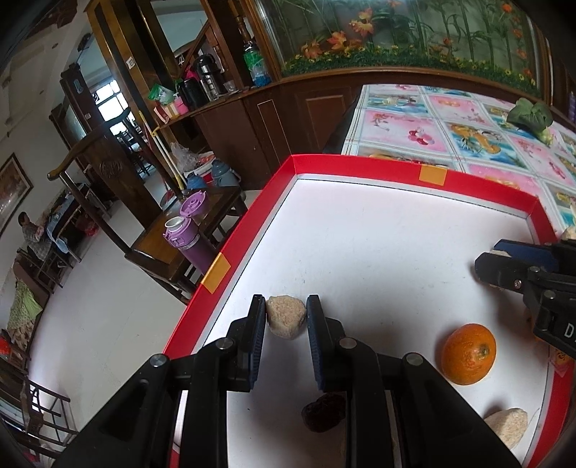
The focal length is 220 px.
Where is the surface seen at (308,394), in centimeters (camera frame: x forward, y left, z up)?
(9.9, -1.2, -8.1)

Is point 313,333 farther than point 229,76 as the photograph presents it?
No

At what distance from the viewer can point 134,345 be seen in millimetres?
1043

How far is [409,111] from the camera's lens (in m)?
0.311

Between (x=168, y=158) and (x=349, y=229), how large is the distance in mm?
1945

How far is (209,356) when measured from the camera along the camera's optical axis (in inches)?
2.65

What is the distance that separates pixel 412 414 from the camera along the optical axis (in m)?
0.041

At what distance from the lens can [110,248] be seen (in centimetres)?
193.8

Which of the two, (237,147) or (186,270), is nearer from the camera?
(186,270)

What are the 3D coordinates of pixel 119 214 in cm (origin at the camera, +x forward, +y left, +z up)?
(250.0, 236.6, 41.9)

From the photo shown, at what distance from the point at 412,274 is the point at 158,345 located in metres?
1.311

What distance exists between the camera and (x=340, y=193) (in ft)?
0.632

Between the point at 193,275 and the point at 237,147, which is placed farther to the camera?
the point at 237,147

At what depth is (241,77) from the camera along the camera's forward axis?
42.92 inches

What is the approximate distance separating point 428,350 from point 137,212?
0.994m

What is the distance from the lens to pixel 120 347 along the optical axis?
1.055 m

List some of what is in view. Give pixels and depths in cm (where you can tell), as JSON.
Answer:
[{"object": "red-rimmed white tray", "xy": [360, 169], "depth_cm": 18.7}, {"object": "orange", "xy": [468, 355]}, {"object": "dark dried fruit", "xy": [324, 412], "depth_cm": 7.9}, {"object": "tan chunk", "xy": [286, 317], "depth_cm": 11.7}]

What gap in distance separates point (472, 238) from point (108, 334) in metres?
1.902
